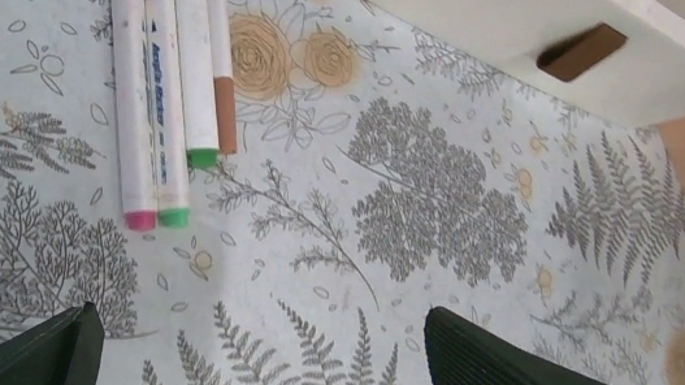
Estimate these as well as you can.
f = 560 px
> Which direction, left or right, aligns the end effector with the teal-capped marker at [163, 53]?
left
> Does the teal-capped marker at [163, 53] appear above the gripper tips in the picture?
yes
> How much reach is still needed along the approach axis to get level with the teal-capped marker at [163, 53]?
approx. 11.5 cm
